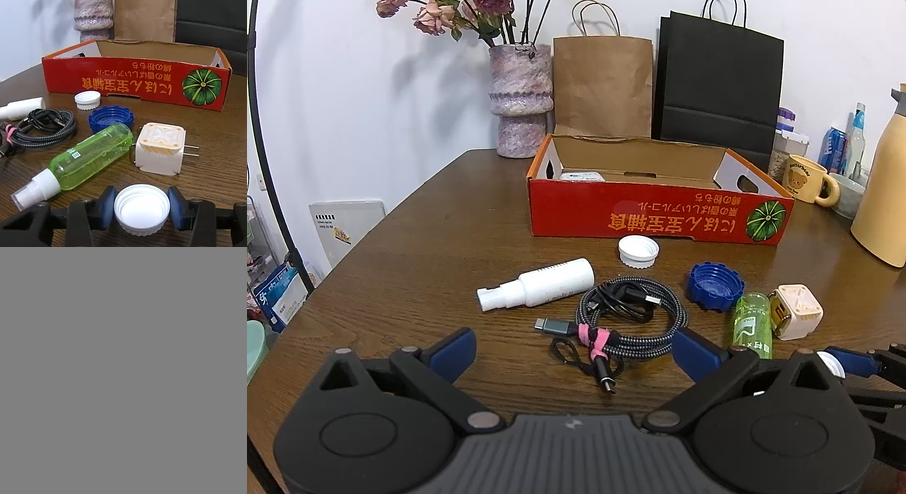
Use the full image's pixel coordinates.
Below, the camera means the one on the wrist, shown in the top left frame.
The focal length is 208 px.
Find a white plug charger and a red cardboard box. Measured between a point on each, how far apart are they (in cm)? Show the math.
White plug charger: pixel (160, 150), depth ~ 17.8 cm
Red cardboard box: pixel (136, 80), depth ~ 31.1 cm
Difference in the image plane ~ 10.5 cm
Depth difference = 31.1 - 17.8 = 13.3 cm
Total distance = sqrt(difference in the image plane**2 + depth difference**2) = sqrt(10.5**2 + 13.3**2) = 16.9 cm
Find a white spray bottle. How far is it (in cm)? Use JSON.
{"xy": [20, 108], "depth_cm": 26.5}
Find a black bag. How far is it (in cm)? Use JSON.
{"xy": [224, 5], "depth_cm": 41.9}
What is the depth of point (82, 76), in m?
0.328
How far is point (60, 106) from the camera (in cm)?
31.2
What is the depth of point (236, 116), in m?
0.297
